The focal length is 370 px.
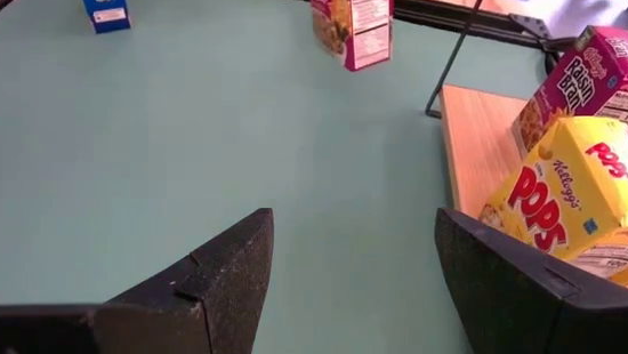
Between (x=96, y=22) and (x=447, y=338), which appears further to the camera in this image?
(x=96, y=22)

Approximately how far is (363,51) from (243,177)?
0.16 meters

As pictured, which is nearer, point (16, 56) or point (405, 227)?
point (405, 227)

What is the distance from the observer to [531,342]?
6.5cm

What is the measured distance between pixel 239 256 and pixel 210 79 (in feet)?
1.27

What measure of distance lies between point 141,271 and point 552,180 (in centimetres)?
29.1

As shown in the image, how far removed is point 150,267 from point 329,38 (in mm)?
244

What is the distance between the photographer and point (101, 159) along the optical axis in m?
0.34

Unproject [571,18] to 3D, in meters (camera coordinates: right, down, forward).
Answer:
(0.456, -0.280, 0.623)

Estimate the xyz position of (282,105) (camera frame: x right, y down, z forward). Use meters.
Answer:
(-0.035, -0.081, 0.418)

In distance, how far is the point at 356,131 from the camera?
40.8cm

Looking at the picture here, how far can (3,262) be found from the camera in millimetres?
281

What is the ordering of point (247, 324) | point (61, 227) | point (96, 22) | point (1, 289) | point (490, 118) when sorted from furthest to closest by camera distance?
1. point (96, 22)
2. point (490, 118)
3. point (61, 227)
4. point (1, 289)
5. point (247, 324)

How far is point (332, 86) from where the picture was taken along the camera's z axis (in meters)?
0.45

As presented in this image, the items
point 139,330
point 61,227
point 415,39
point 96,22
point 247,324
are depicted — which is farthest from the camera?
point 415,39

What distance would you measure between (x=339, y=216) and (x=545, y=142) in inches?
7.03

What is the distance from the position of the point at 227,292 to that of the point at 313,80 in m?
0.41

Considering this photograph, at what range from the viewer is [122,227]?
0.31m

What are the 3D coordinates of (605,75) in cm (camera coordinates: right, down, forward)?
(21.9, -7.6, 26.4)

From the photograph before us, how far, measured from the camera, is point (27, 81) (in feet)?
1.28

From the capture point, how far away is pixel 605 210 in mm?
173

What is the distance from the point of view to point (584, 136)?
0.20m

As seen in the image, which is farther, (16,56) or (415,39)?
(415,39)
